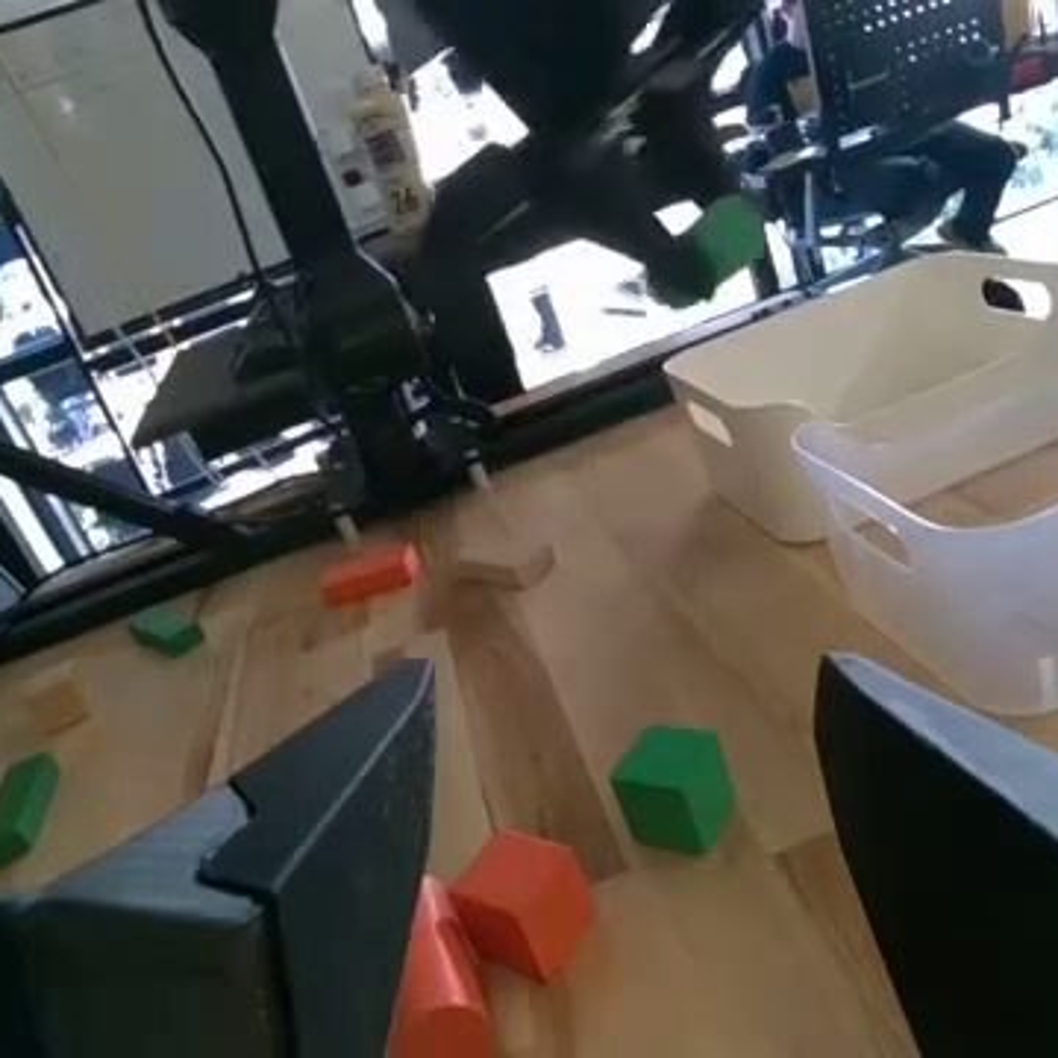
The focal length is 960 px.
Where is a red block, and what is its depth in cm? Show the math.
Pixel: (518, 894)
Opposite edges: (466, 873), (582, 931)
Size in pixels = √((582 − 466)² + (931 − 873)²) = 130 px
Actual size ≈ 4.1 cm
Depth = focal length × actual size ÷ size in pixels = 960 × 4.1 ÷ 130 = 30.3 cm
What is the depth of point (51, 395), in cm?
342.6
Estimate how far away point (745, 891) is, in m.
0.304
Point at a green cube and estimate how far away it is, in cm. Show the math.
Pixel: (677, 794)
Opposite edges: (673, 727), (673, 847)
Size in pixels = 847 − 727 = 120 px
Actual size ≈ 4.1 cm
Depth = focal length × actual size ÷ size in pixels = 960 × 4.1 ÷ 120 = 32.8 cm
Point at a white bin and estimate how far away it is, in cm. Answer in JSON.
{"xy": [886, 357], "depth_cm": 60.5}
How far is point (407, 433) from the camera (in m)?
0.723
